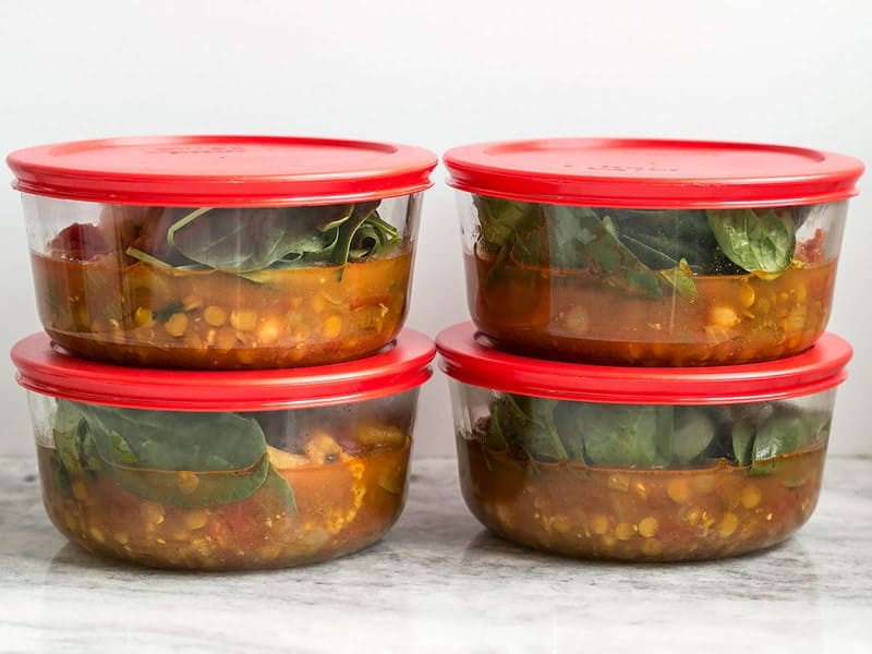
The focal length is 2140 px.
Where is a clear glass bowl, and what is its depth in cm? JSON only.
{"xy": [221, 249], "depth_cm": 82.8}
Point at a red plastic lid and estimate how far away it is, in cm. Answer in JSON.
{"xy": [222, 169], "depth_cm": 83.8}
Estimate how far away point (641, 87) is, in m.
1.019
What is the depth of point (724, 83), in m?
1.020
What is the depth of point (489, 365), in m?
0.884
